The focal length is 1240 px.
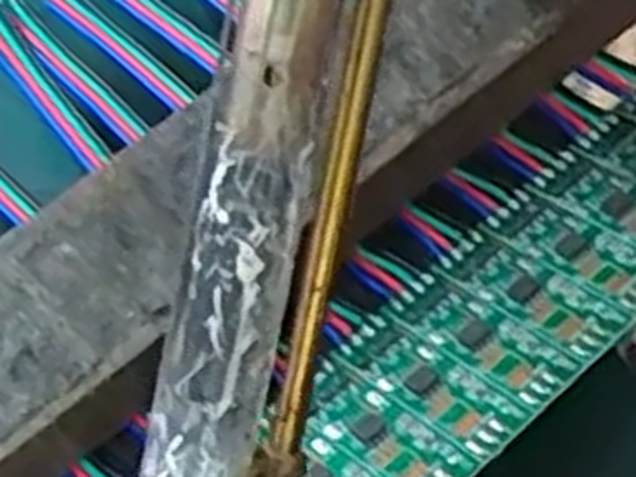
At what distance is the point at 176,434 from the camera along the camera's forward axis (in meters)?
0.144

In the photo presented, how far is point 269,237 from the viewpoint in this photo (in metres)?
0.141

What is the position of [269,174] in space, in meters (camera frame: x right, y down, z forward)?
(-0.006, -0.007, 0.140)

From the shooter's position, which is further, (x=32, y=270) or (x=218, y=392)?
(x=32, y=270)

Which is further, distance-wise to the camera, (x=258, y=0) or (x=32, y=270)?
(x=32, y=270)

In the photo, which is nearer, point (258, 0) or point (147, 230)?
point (258, 0)

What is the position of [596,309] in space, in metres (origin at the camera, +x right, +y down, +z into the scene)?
(0.044, 0.012, 0.204)

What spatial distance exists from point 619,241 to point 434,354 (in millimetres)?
38

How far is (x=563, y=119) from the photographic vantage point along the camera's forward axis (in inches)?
9.16

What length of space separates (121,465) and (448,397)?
0.053 metres

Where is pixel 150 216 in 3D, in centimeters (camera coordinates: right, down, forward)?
(-2.6, -0.3, 19.4)

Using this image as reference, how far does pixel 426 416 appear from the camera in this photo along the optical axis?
0.637 feet

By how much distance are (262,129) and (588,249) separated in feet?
0.296

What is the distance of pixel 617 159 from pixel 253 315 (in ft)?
0.343

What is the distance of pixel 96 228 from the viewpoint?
7.61 inches

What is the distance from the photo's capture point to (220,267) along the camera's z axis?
0.141 meters

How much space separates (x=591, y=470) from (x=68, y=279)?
9.2 centimetres

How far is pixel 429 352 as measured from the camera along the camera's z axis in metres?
0.202

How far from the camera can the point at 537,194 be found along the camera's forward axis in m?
0.222

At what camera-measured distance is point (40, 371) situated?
0.584 ft

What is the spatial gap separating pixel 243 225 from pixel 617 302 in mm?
86
